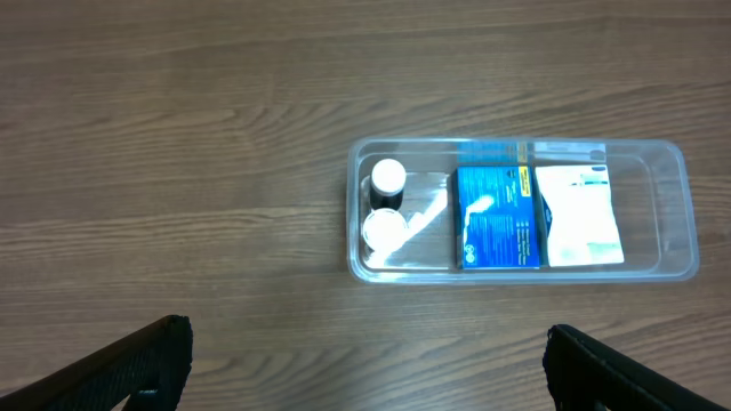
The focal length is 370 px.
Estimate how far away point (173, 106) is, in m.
0.440
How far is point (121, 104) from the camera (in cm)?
43.8
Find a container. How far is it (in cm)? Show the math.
Position in the image: (676, 161)
Edges: (346, 211), (692, 211)
Apparent size = 692 - 346 = 346 px
Real size ~ 32.2 cm
Distance = focal length * real size / apparent size = 370 * 32.2 / 346 = 34.4 cm
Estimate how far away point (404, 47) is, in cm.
46.5
